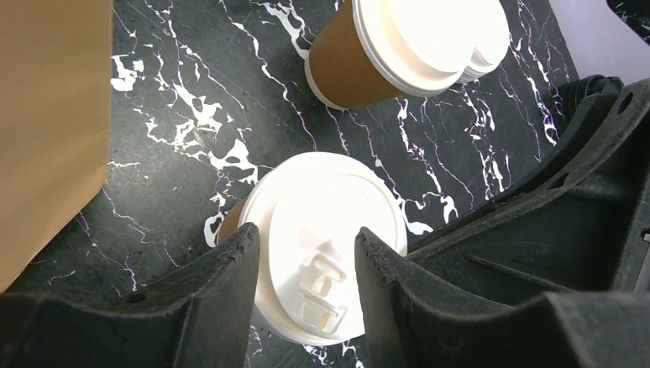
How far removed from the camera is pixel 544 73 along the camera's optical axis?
0.47 m

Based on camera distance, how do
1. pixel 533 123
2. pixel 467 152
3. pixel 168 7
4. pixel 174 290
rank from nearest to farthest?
pixel 174 290, pixel 168 7, pixel 467 152, pixel 533 123

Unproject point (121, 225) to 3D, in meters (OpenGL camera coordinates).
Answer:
(-0.120, -0.024, -0.207)

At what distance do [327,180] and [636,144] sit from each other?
0.11m

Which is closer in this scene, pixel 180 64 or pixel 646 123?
pixel 646 123

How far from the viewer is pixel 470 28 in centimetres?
22.9

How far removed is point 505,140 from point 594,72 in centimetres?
24.5

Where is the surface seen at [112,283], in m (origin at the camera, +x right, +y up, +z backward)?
(-0.122, -0.057, -0.202)

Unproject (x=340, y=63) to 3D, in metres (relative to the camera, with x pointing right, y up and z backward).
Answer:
(0.010, 0.078, -0.236)

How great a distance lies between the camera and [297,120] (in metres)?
0.28

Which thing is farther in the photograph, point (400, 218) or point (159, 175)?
point (159, 175)

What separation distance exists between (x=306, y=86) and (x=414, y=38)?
10.6 centimetres

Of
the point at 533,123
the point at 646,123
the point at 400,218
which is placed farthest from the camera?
the point at 533,123

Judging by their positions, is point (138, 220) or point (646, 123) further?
point (138, 220)

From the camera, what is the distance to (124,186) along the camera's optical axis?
0.690ft

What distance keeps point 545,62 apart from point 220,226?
0.46 m

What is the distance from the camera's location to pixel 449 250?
0.520ft

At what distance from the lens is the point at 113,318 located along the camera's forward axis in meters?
0.04

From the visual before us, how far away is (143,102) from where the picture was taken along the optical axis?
0.22 m

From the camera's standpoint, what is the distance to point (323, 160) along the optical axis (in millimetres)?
156

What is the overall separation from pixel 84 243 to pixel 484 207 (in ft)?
0.70

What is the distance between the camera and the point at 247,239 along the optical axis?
0.12m

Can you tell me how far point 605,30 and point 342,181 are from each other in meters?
0.55
